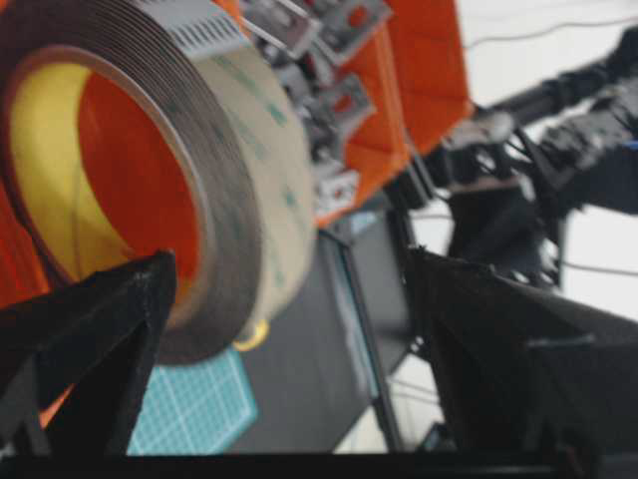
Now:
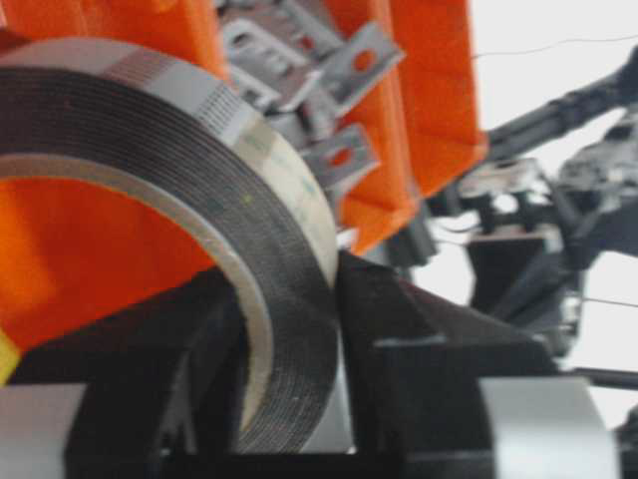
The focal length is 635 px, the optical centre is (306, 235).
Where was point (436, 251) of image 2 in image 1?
[431, 197]
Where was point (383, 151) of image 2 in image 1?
[378, 100]
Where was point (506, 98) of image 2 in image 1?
[503, 83]
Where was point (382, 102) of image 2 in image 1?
[375, 56]
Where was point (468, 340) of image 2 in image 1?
on the gripper
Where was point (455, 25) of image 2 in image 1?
out of view
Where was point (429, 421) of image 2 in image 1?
on the gripper
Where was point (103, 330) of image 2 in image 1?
on the gripper
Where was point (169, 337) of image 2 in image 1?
on the gripper
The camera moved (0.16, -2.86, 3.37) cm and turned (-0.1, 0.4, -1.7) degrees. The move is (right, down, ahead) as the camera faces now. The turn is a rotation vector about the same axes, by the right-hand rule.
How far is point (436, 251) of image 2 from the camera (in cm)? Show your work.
Match in image 1: (431, 197)
Lens distortion: small
Corrected for the turn = (431, 197) rotated by (0.1, -0.4, 1.7) degrees = (428, 200)
Parallax in y = 200 - 251 = -51 px
Pixels from centre = 200 - 235 = -35 px
Depth = (focal length · move down - pixels from centre · move ahead) / parallax = (635 · (-2.86) - (-35) · 3.37) / (-51) = (-1816.1 - (-117.95)) / (-51) = -1698.15 / (-51) = 33.3 cm
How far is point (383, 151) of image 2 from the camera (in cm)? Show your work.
Match in image 1: (378, 100)
Lens distortion: small
Corrected for the turn = (378, 100) rotated by (0.1, -0.4, 1.7) degrees = (378, 101)
Parallax in y = 101 - 151 = -50 px
Pixels from centre = 101 - 235 = -134 px
Depth = (focal length · move down - pixels from centre · move ahead) / parallax = (635 · (-2.86) - (-134) · 3.37) / (-50) = (-1816.1 - (-451.58)) / (-50) = -1364.52 / (-50) = 27.3 cm
